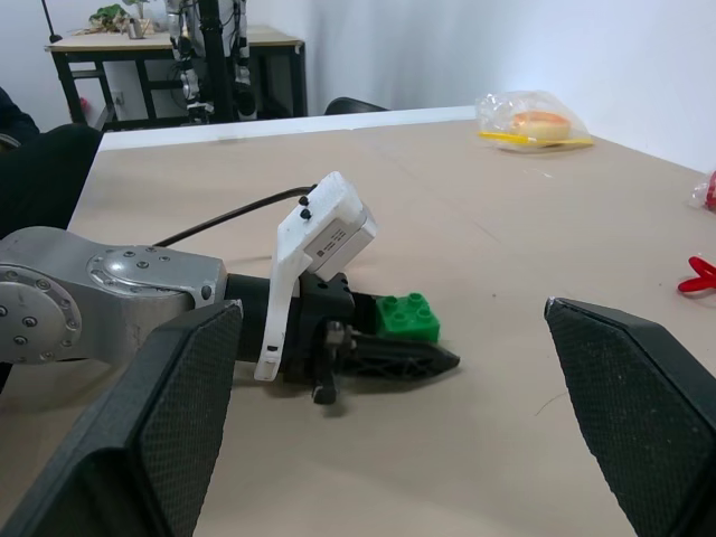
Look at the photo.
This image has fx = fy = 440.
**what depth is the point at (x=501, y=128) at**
0.679 metres

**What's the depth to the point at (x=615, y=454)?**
0.077 metres

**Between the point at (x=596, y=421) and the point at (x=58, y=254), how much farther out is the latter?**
0.123 metres

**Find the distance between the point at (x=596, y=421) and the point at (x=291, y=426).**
0.175 metres

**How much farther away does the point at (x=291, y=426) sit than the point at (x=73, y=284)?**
0.036 metres

